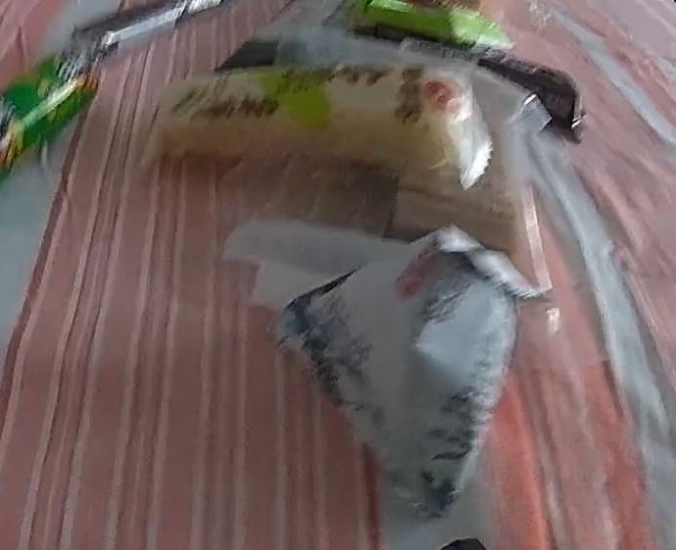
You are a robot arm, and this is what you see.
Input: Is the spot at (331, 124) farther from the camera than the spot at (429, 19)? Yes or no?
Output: no
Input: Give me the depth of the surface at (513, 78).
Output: around 25.0cm
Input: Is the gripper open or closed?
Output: It can't be told, because the gripper's jaws aren't clearly in view.
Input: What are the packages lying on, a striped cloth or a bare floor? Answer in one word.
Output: Cloth
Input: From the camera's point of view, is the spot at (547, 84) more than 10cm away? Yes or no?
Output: yes
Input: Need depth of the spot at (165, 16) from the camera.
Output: around 23.5cm
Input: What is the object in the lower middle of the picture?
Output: A white triangular package with dark markings
